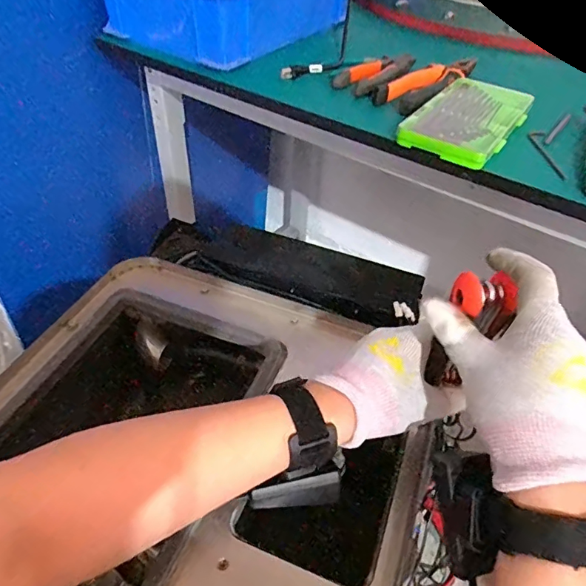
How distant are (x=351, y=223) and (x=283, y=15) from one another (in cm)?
83.1

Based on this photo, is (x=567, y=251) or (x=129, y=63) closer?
(x=129, y=63)

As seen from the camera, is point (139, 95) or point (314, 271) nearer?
point (314, 271)

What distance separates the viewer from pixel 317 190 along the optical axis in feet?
4.675

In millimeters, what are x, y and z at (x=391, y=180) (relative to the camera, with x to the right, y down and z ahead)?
(277, -319, 1351)

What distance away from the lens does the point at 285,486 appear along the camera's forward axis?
0.350 meters

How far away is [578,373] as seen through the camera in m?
0.266

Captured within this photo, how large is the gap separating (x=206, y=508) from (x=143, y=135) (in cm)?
73.5

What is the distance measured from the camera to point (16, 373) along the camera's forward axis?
0.448 m

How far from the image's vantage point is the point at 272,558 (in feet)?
1.158

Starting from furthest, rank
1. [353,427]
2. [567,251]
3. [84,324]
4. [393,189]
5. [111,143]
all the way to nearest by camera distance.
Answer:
[393,189], [567,251], [111,143], [84,324], [353,427]

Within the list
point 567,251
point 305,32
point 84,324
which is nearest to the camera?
point 84,324

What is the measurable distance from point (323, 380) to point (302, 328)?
0.159m

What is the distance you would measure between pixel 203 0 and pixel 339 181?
834mm

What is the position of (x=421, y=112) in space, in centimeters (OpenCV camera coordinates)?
(14.3, -20.0, 53.0)

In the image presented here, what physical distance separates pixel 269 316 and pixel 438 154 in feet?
0.804

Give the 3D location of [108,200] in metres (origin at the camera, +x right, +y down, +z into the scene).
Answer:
(-0.354, -0.177, 0.915)

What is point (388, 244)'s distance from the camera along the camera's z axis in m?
1.458

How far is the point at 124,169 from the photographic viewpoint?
2.948 ft

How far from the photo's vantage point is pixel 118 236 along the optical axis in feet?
3.147

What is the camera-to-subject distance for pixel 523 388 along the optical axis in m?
0.263

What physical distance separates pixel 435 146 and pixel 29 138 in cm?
64.1

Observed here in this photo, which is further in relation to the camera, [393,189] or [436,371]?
[393,189]
